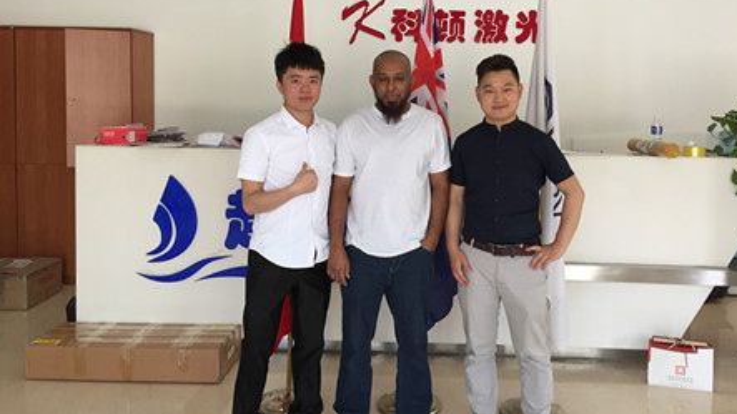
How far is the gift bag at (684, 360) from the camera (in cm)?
377.5
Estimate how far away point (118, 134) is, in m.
4.230
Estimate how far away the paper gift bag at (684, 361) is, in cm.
377.5
